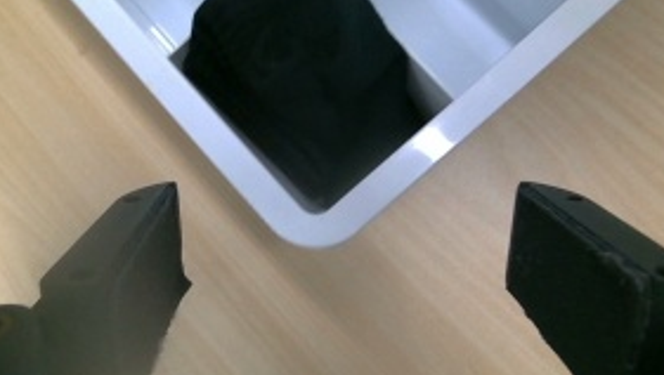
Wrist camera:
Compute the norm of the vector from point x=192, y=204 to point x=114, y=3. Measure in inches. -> Roughly 3.8 inches in a straight line.
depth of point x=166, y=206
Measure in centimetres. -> Close to 9.2 centimetres.
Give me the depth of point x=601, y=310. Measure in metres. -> That's 0.077 metres.
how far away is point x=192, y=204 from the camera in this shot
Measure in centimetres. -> Approximately 21.8 centimetres.
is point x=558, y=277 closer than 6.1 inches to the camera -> yes
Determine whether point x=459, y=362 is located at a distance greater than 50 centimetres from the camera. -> no
